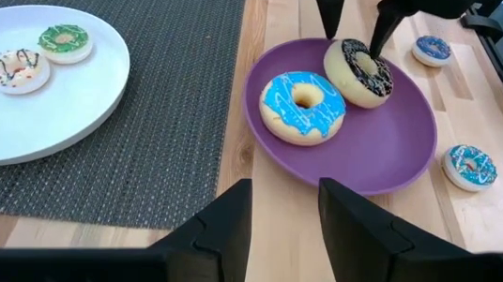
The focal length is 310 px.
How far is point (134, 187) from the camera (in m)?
0.25
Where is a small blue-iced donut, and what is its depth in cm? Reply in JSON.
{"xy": [302, 105], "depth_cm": 30.3}
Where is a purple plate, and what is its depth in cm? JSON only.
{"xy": [375, 156], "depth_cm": 29.6}
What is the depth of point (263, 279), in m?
0.23
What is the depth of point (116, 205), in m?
0.24
